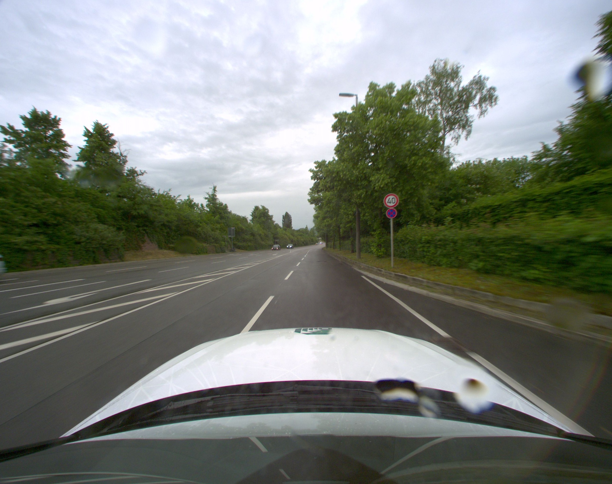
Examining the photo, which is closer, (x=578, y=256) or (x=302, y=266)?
(x=578, y=256)

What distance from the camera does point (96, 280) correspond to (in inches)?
401

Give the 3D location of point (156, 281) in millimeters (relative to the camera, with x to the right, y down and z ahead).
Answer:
(-6530, 1705, 9702)

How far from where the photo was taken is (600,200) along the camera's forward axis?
6.39 metres

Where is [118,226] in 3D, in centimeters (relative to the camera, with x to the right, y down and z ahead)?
(-1780, -130, 2126)

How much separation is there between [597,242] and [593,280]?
65cm

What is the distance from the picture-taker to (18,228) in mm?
12967

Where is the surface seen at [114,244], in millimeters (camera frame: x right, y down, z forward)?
(-15165, 279, 17762)

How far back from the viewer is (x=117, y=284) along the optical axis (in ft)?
30.1

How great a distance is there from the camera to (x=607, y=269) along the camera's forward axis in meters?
3.52

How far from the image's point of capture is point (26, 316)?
5.04 meters

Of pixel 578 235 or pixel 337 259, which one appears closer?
pixel 578 235

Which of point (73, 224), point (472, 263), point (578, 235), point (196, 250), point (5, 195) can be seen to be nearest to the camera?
point (578, 235)

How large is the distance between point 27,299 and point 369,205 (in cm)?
1378

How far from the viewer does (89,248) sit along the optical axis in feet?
53.0

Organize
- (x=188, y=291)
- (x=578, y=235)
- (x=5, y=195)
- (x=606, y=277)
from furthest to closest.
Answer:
1. (x=5, y=195)
2. (x=188, y=291)
3. (x=578, y=235)
4. (x=606, y=277)

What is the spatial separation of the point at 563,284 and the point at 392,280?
4.31 m

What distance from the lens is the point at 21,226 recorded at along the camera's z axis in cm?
1297

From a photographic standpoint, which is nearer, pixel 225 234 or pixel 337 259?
pixel 337 259

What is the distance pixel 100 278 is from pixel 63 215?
9016 millimetres

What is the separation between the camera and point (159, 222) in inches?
1073

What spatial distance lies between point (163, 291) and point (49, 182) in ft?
55.7

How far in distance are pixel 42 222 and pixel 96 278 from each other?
26.5 ft
